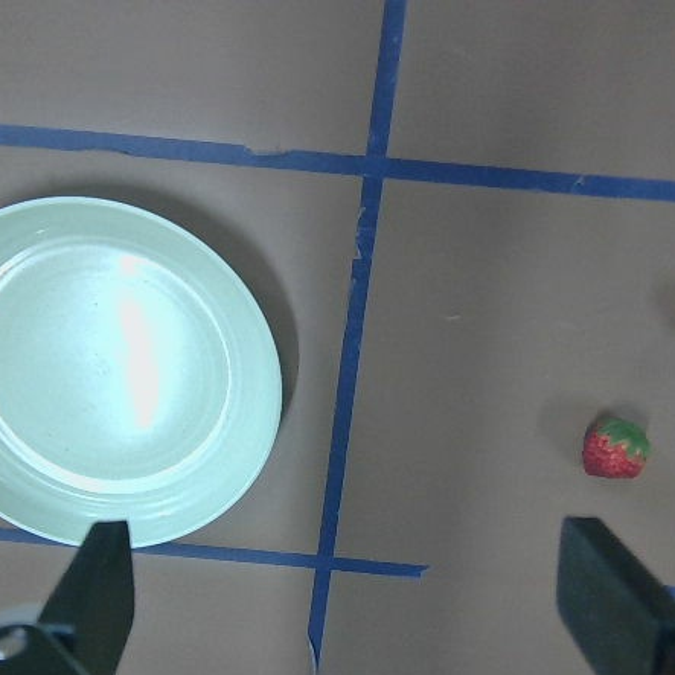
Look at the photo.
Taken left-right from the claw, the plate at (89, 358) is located 4.9 in to the left.
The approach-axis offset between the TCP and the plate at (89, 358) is 8.8 in.
